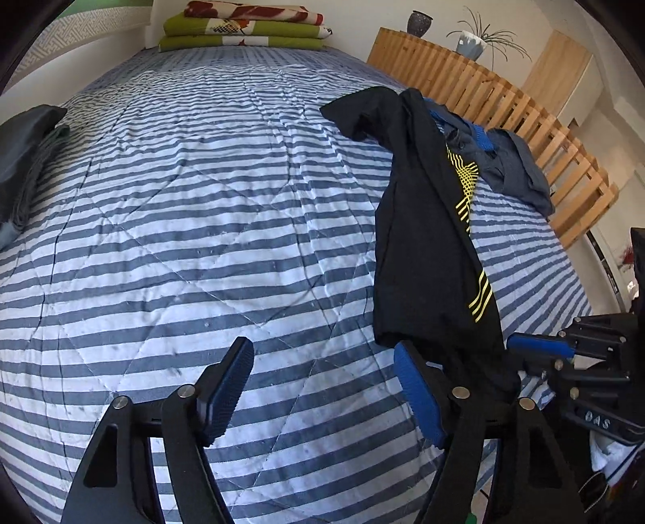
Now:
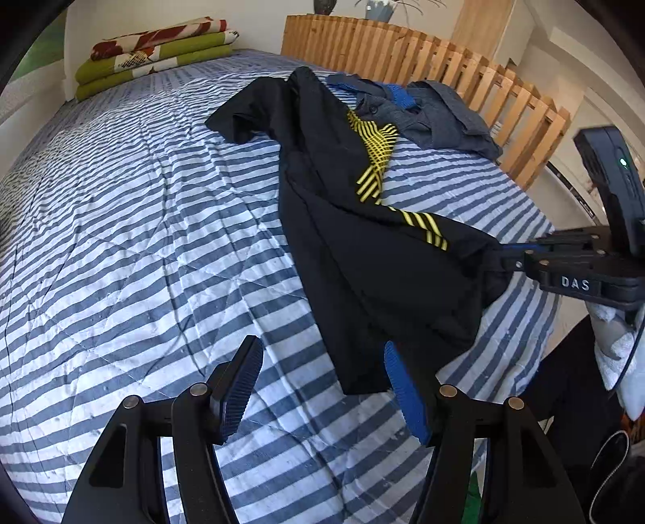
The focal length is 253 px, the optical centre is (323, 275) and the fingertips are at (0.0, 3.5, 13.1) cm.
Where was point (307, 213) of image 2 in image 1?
[419, 222]
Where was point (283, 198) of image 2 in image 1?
[397, 202]
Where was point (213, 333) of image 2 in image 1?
[342, 296]
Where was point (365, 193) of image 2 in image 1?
[460, 217]
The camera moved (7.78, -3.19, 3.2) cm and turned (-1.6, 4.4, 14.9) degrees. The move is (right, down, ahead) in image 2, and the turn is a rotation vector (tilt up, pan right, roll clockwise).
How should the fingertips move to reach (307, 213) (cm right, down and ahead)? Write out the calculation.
In image 1: (419, 222)
Lens distortion: too large to triangulate
Estimated depth ≈ 20.5 cm
Right of the camera ≈ -1.3 cm
Down from the camera ≈ -5.2 cm
Offset = (right, down, depth) - fingertips = (-1.3, -5.2, 20.5) - (0.0, 3.5, 13.1) = (-1.3, -8.7, 7.4) cm
Between the fingers? no
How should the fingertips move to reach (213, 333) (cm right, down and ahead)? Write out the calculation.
In image 1: (342, 296)
Lens distortion: too large to triangulate
Estimated depth ≈ 15.8 cm
Right of the camera ≈ -7.5 cm
Down from the camera ≈ 4.0 cm
Offset = (right, down, depth) - fingertips = (-7.5, 4.0, 15.8) - (0.0, 3.5, 13.1) = (-7.5, 0.5, 2.7) cm
Between the fingers? no
